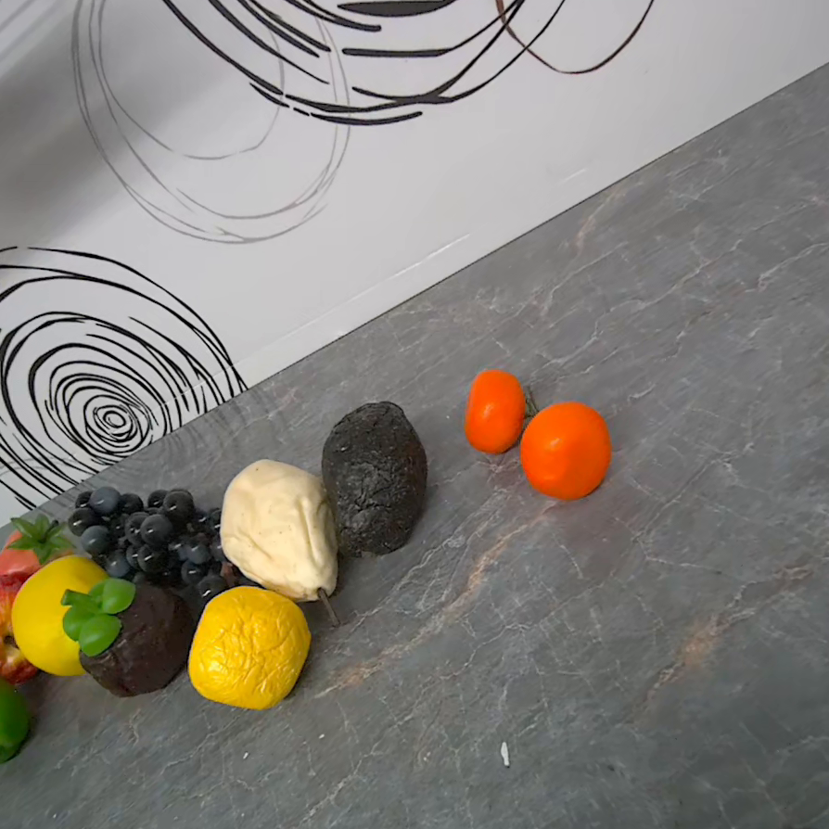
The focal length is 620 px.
### The dark avocado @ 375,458 or the orange @ 566,447: which is more compact in the real world?
orange

### Reply with right or left: which side of the dark avocado is the orange @ 566,447 on in the image?
right

### To reach the beige lumpy fruit @ 275,531, does the orange @ 566,447 need to go left or right, judging by the image?
left

